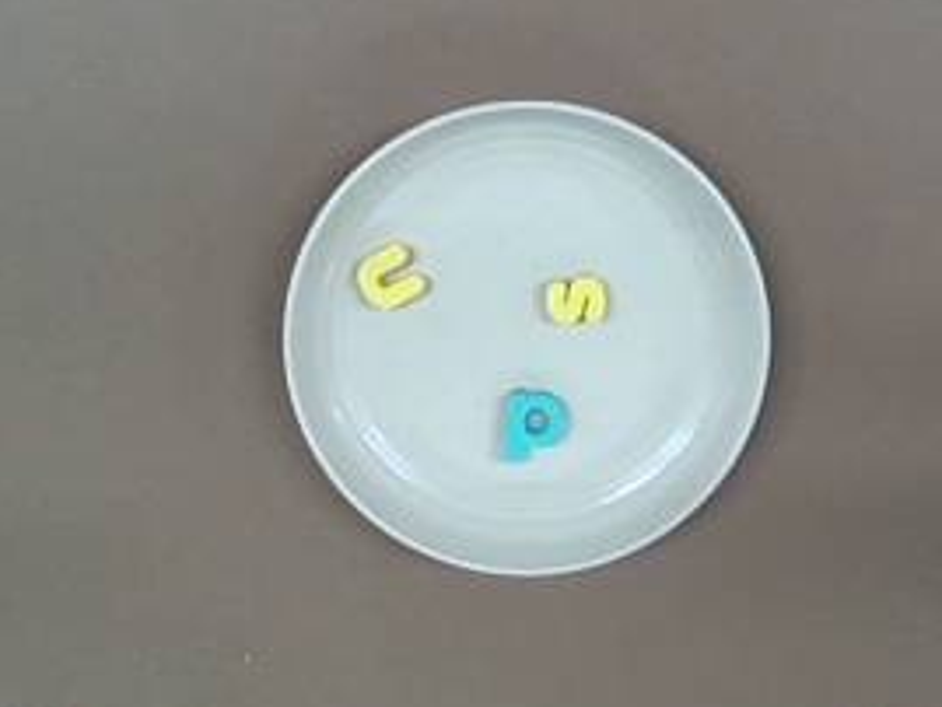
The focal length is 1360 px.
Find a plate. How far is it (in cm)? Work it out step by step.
Location: (527, 327)
Opposite edges: (285, 339), (768, 339)
Size in the image = 768 - 285 = 483 px
Physical size ~ 19.8 cm
Distance from the camera = focal length * physical size / size in the image = 1360 * 19.8 / 483 = 55.8 cm
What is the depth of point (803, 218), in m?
0.568
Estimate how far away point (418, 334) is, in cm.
56.8
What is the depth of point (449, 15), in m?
0.554
